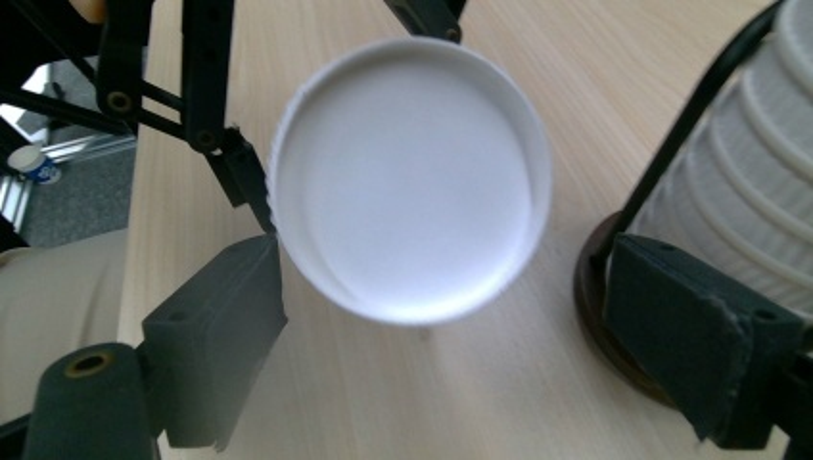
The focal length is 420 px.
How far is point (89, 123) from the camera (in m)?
1.257
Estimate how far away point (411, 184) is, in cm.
9.2
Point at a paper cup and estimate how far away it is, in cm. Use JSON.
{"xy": [411, 160], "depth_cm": 9.2}
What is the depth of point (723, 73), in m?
0.116
